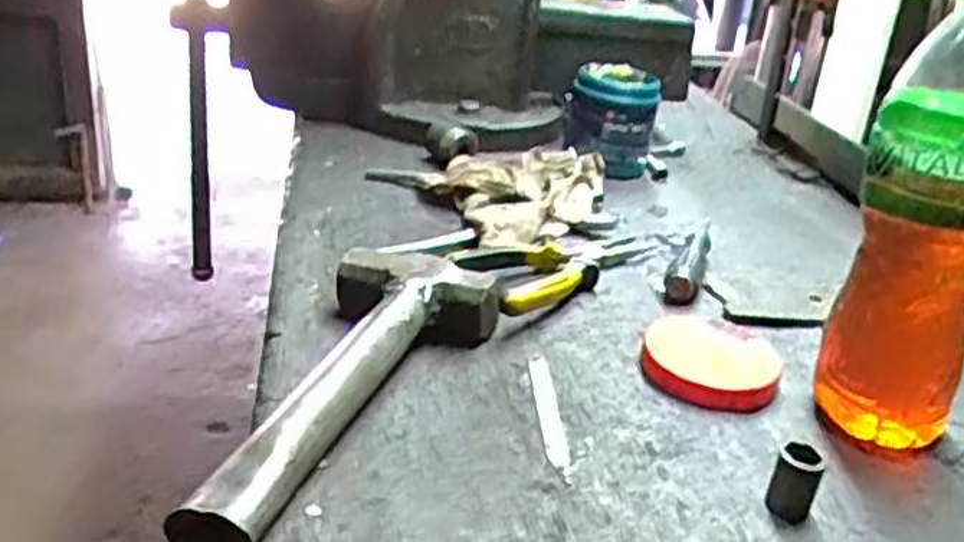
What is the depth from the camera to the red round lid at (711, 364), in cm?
55.0
